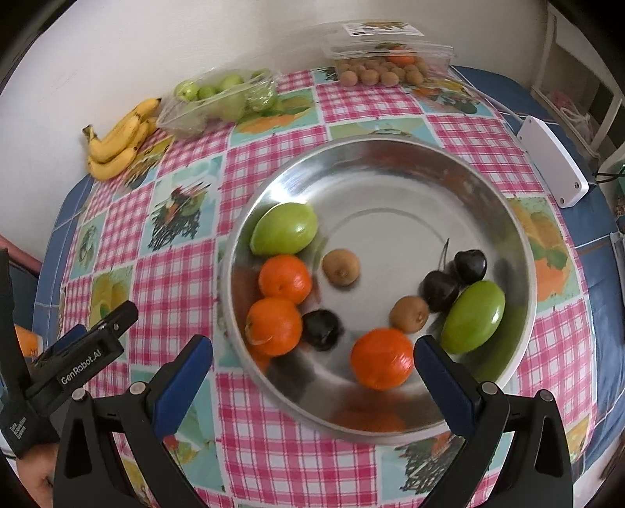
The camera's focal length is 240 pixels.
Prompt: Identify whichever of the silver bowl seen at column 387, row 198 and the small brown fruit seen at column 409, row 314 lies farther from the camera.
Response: silver bowl

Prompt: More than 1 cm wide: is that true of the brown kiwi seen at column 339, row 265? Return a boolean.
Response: True

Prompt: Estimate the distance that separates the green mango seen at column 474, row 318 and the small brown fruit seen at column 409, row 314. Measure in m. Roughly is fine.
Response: 0.05

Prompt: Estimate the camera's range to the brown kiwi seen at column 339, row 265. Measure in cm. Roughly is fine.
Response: 16

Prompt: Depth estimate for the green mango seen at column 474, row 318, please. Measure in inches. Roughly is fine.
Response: 5

